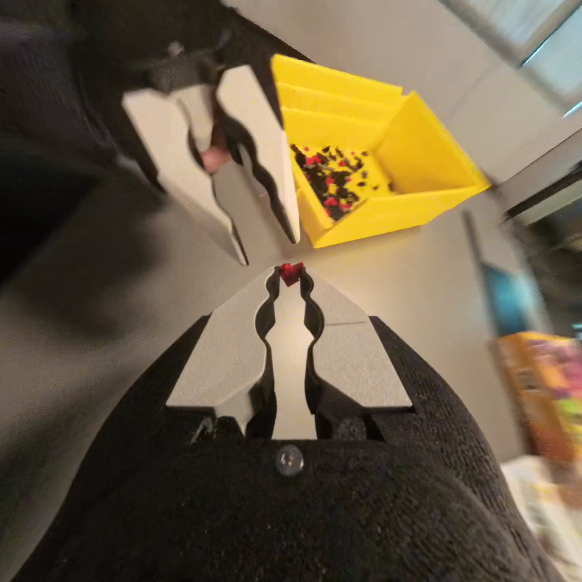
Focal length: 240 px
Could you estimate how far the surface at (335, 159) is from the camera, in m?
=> The surface at (335, 159) sits about 0.413 metres away.
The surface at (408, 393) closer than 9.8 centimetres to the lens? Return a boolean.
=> true
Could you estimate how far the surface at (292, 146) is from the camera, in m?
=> Approximately 0.379 metres.
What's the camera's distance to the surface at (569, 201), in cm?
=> It's 251.7 centimetres away.
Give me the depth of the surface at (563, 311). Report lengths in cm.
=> The camera is 226.5 centimetres from the surface at (563, 311).
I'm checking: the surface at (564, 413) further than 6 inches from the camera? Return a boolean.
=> true
